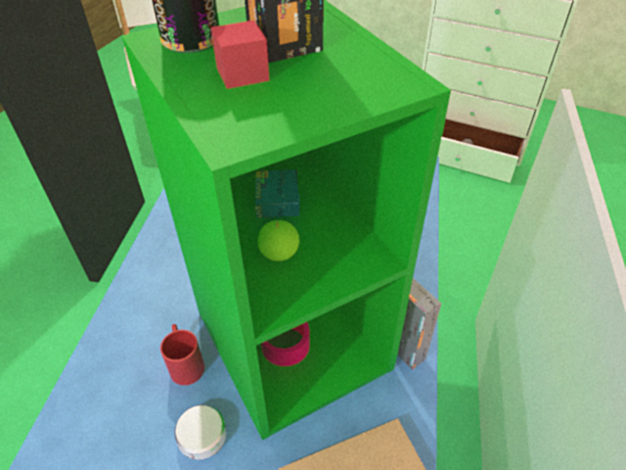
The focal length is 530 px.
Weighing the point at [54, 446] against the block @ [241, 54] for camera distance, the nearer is the block @ [241, 54].
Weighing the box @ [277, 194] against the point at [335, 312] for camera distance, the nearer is the box @ [277, 194].
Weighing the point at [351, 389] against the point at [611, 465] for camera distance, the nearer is the point at [611, 465].
